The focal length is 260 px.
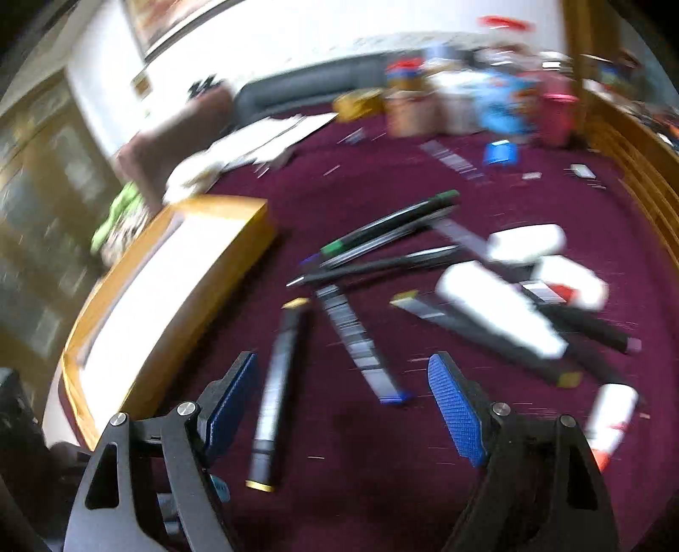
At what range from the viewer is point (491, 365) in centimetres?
15.2

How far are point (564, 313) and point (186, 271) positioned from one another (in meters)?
0.379

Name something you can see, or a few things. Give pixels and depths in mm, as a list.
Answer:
- yellow-capped marker [278, 395]: 165 mm

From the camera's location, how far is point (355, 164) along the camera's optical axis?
344 mm

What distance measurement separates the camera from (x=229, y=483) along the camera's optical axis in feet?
0.439

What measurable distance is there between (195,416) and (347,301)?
0.153m

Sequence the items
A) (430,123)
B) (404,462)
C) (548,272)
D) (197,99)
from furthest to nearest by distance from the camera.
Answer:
1. (197,99)
2. (430,123)
3. (548,272)
4. (404,462)

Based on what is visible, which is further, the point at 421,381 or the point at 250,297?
the point at 250,297

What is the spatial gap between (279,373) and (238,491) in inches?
3.81

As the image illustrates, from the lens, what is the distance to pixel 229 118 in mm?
1406

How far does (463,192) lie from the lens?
10.36 inches

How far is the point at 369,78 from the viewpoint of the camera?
106.1 cm

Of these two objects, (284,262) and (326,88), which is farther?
(326,88)

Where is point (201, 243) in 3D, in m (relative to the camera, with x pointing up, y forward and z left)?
(0.057, 0.297, 0.179)

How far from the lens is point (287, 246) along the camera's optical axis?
264mm

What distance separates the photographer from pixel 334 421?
0.155m

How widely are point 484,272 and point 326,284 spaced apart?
0.424 feet

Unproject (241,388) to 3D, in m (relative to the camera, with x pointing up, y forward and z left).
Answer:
(-0.040, 0.092, 0.039)
